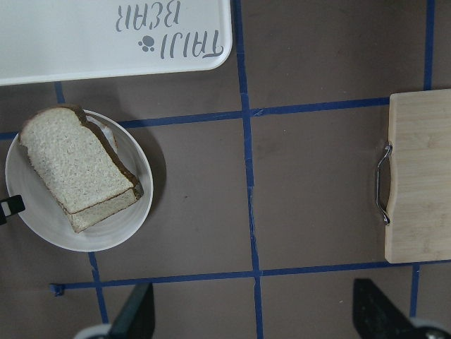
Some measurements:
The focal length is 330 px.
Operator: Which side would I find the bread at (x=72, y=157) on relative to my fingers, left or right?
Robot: left
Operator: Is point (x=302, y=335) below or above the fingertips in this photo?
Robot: below
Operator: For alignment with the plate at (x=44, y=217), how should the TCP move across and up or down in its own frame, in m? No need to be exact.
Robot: left 0.27; down 0.04
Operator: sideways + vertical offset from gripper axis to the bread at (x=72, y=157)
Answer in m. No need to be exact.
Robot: left 0.21; up 0.05
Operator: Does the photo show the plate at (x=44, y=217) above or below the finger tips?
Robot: above
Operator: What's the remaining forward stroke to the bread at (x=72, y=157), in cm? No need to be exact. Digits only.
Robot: 27
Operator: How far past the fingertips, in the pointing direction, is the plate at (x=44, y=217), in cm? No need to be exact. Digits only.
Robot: 30
